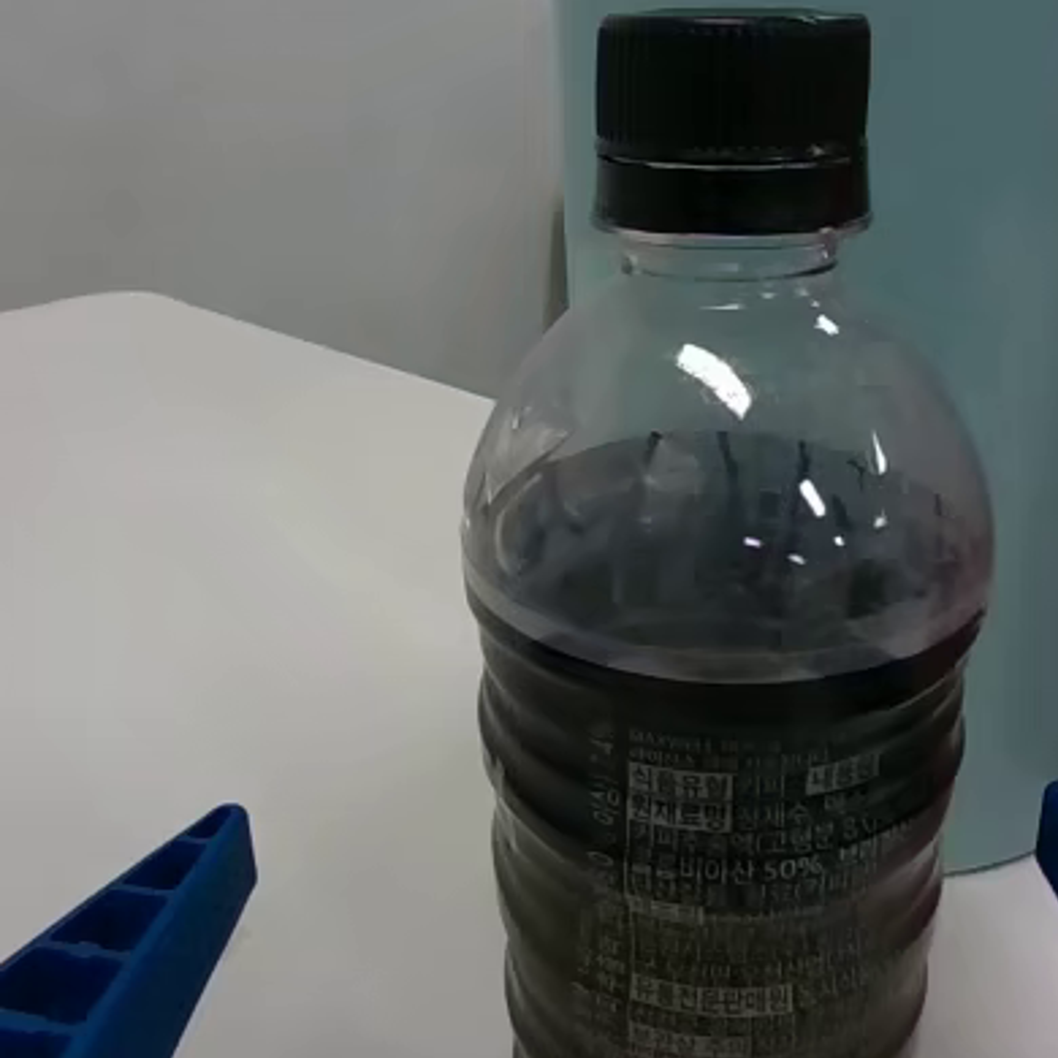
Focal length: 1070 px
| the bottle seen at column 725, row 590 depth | 11.1 centimeters |
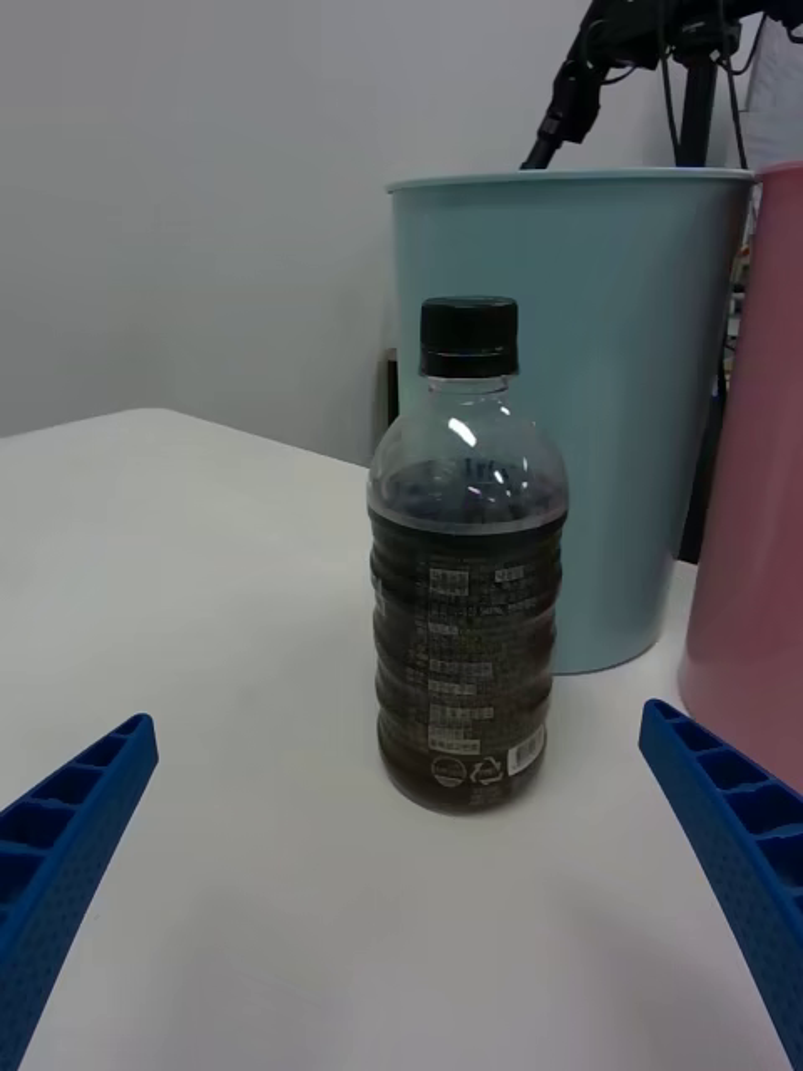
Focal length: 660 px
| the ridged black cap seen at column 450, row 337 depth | 19.4 centimeters |
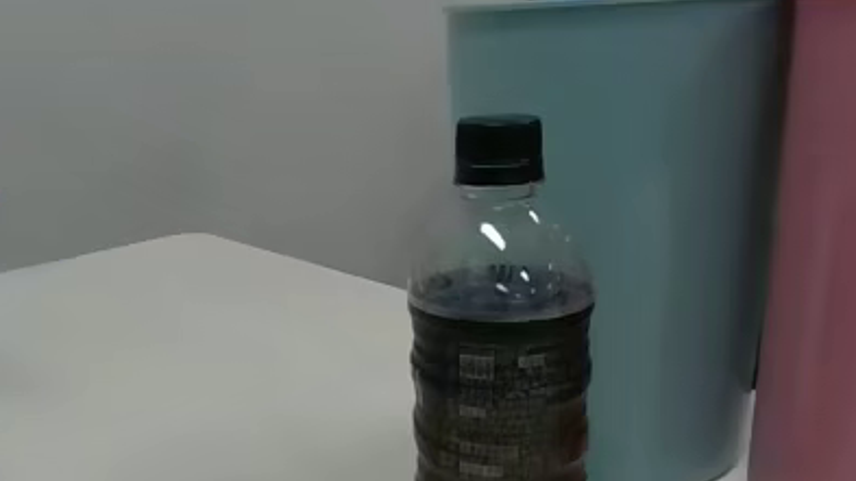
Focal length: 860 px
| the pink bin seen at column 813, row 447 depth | 31.4 centimeters |
